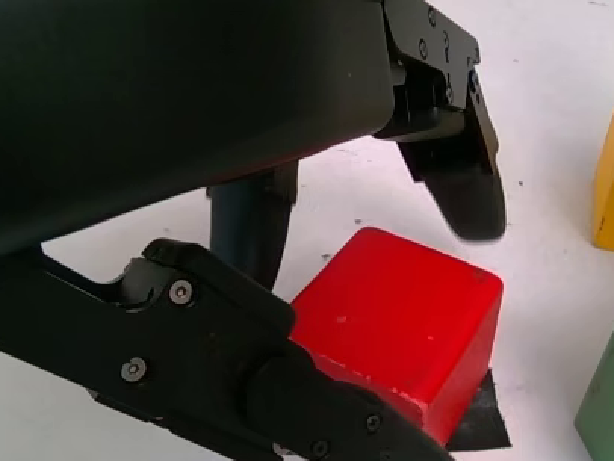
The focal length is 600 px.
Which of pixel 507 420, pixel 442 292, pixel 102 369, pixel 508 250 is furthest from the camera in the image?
pixel 508 250

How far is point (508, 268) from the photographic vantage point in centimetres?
22.2

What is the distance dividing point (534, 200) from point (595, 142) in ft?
0.165

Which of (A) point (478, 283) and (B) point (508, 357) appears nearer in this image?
(A) point (478, 283)

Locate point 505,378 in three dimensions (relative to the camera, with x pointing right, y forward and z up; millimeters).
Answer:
(66, 191, -49)

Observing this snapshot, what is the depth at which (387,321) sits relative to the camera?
0.480ft

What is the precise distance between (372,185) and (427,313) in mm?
114

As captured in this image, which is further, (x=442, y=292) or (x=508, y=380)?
(x=508, y=380)

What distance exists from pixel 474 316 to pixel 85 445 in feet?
0.421

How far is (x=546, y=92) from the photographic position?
28.8 cm

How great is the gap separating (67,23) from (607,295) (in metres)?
0.210

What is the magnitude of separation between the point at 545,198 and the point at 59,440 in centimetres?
20.3

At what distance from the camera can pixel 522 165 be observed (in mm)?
258

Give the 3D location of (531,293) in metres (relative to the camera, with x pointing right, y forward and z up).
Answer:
(0.083, 0.214, -0.024)

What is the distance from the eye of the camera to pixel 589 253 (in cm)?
22.5

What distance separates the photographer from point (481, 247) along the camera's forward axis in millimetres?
230

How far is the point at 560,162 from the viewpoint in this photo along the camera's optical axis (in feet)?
0.846

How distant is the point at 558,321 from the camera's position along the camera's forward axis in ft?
0.672

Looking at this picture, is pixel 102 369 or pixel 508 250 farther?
pixel 508 250

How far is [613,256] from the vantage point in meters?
0.223

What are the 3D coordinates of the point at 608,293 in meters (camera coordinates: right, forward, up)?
(0.111, 0.211, -0.023)

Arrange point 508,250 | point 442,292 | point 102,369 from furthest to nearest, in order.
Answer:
1. point 508,250
2. point 442,292
3. point 102,369

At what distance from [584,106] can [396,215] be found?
11.7 cm
